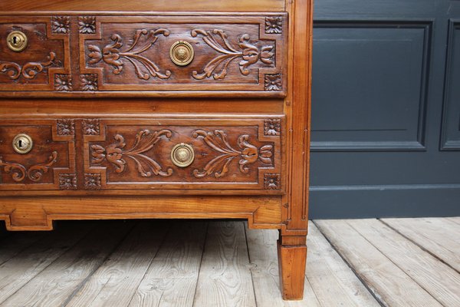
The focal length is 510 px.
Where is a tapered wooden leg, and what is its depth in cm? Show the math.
Location: (292, 270)
Opposite edges: (291, 245), (293, 299)
Size in the image = sqrt((293 - 291)**2 + (299 - 245)**2) = 54 px
Actual size ~ 12.3 cm
Distance from the camera = focal length * actual size / size in the image = 510 * 12.3 / 54 = 116.2 cm
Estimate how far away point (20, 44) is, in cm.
111.6
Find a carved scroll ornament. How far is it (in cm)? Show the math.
Location: (133, 153)
Opposite edges: (92, 154), (170, 137)
Size in the image = sqrt((170 - 92)**2 + (154 - 137)**2) = 80 px
Actual size ~ 17.9 cm
Distance from the camera = focal length * actual size / size in the image = 510 * 17.9 / 80 = 114.1 cm
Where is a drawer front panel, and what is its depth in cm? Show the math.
Location: (208, 43)
Opposite edges: (81, 52), (282, 54)
Size in the image = sqrt((282 - 81)**2 + (54 - 52)**2) = 201 px
Actual size ~ 44.3 cm
Distance from the camera = focal length * actual size / size in the image = 510 * 44.3 / 201 = 112.4 cm
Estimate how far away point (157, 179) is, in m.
1.152
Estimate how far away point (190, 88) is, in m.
1.133
